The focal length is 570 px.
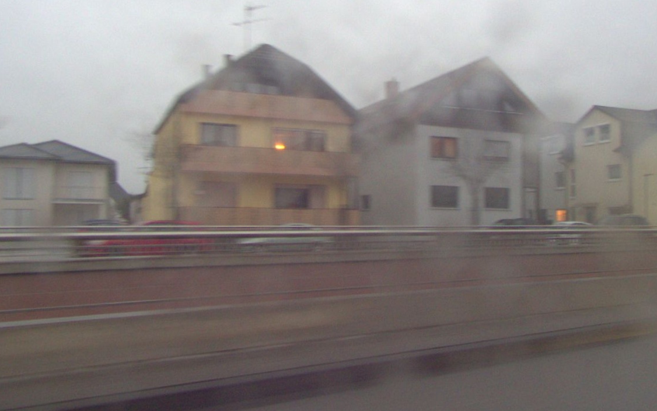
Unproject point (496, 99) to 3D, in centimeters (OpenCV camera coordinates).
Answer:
(1012, -616, 3506)

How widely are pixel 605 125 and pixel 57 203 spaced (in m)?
41.8

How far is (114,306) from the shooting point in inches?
497

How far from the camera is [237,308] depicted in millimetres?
14221

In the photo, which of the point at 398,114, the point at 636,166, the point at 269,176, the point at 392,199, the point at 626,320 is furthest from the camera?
the point at 636,166

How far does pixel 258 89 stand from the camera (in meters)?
28.5

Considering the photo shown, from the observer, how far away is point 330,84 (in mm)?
29769

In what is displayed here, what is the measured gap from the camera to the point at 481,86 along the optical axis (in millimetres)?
34428

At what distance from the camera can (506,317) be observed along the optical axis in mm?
6827

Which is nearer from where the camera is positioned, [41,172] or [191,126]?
[191,126]

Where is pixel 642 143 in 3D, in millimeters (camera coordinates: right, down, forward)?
(21431, -4111, 40126)

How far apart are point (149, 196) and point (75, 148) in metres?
9.67

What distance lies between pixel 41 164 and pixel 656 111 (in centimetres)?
4567

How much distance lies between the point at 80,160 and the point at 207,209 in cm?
2466

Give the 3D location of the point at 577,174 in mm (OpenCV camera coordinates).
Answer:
(18512, -2212, 43528)

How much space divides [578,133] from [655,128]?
5.00 meters

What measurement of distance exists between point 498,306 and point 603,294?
81.7 inches

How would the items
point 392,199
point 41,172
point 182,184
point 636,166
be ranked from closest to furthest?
point 182,184 < point 392,199 < point 636,166 < point 41,172

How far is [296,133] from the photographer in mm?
30178

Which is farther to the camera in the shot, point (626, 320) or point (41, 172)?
point (41, 172)

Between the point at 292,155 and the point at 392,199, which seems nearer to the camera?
the point at 292,155

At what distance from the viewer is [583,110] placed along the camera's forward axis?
4290 centimetres

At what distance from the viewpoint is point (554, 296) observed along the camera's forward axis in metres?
7.52
